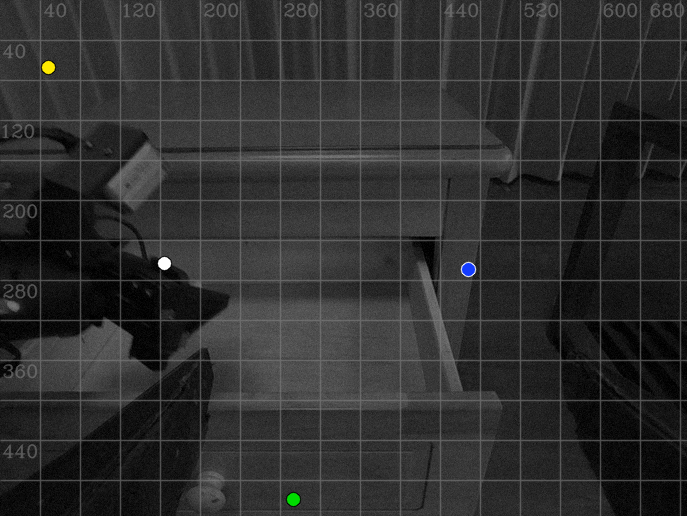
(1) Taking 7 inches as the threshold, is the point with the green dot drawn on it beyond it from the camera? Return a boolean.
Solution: true
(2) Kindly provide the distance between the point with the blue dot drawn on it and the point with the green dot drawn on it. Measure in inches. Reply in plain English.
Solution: Just about 10.6 inches.
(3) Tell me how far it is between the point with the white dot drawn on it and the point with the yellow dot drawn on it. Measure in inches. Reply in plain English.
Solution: Just about 59.9 inches.
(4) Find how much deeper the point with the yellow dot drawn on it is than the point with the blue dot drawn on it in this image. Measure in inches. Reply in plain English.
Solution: Roughly 36.7 inches farther from the camera.
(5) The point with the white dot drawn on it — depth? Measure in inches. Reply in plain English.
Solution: I'd say 11.0 inches.
